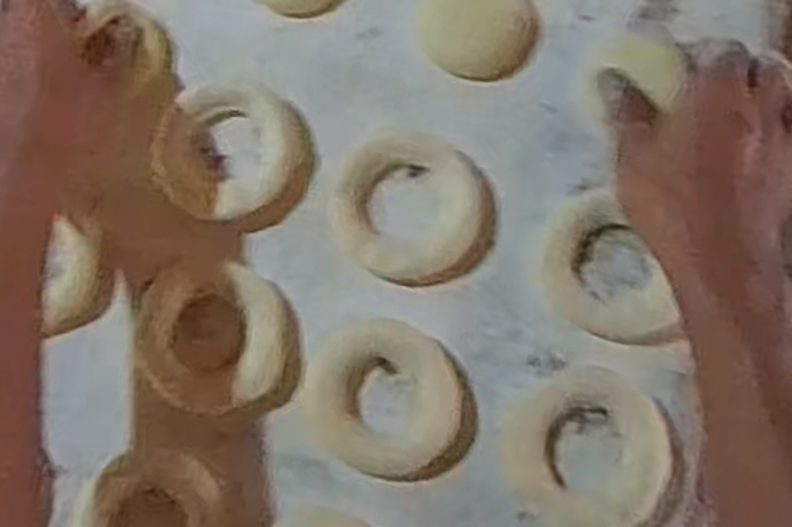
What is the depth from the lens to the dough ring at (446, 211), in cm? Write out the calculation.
Opposite edges: (333, 210), (494, 210)
Physical span parallel to the image plane ≈ 8.4 cm
Span in pixels = 494 − 333 = 161 px
Focal length ≈ 1020 px
Distance = focal length × physical span ÷ span in pixels = 1020 × 8.4 ÷ 161 = 53.2 cm
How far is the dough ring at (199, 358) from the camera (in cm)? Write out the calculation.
Opposite edges: (133, 340), (300, 340)
Physical span parallel to the image plane ≈ 8.4 cm
Span in pixels = 300 − 133 = 167 px
Distance = focal length × physical span ÷ span in pixels = 1020 × 8.4 ÷ 167 = 51.3 cm
